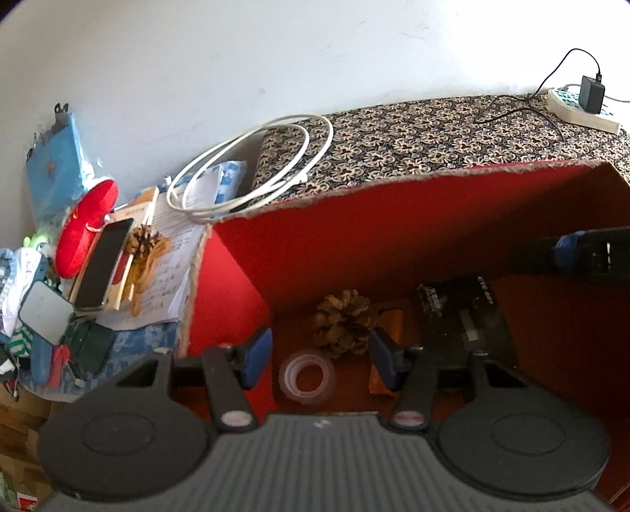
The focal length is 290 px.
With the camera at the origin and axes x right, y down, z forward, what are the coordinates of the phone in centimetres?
-32.9, 0.5, 34.9
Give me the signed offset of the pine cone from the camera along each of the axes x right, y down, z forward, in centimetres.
1.3, 4.3, 20.9
